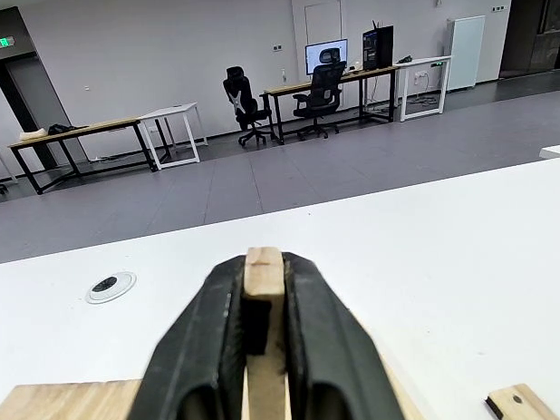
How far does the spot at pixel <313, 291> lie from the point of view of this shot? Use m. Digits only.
0.066
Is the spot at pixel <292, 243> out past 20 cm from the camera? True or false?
true
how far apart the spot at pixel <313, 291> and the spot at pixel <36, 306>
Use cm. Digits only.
37.5
